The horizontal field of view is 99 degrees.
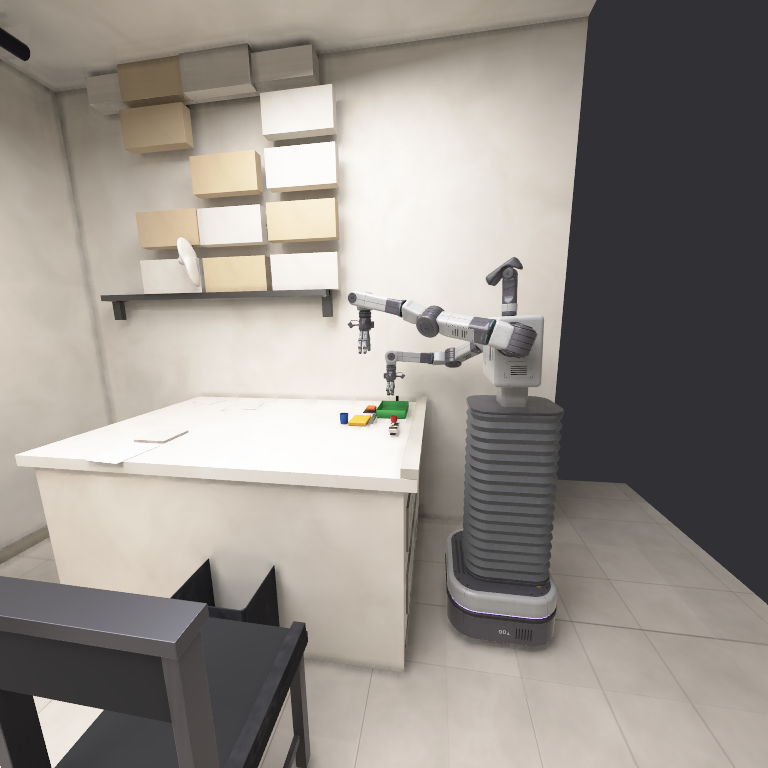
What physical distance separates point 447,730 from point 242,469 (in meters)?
1.176

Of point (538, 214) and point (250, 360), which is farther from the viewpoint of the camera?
point (250, 360)

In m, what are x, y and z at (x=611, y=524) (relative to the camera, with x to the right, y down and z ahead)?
(1.594, 0.985, 2.293)

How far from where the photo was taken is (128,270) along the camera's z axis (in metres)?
2.396

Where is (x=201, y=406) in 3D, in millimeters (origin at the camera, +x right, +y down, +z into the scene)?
(-1224, 151, 2195)

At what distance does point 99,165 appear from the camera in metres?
2.282

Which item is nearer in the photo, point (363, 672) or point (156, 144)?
point (363, 672)

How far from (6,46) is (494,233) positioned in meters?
2.748

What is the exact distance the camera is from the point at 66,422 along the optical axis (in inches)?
92.02

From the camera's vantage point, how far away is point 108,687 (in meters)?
0.534

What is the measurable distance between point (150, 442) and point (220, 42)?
88.14 inches

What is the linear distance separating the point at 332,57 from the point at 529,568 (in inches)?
115.92

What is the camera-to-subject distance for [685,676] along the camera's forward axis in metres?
1.313

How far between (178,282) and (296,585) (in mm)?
2013

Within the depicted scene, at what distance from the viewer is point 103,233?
2.372m

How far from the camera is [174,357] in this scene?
247.0 cm

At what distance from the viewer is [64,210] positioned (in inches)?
90.62

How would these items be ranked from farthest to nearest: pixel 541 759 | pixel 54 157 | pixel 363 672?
pixel 54 157 → pixel 363 672 → pixel 541 759

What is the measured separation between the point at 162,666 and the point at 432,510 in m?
2.055

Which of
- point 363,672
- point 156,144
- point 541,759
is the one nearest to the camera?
point 541,759

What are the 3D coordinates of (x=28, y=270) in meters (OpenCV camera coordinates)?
(-2.287, -0.730, 2.105)

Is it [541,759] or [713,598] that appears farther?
[713,598]

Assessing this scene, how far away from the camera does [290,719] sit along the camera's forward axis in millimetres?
1186
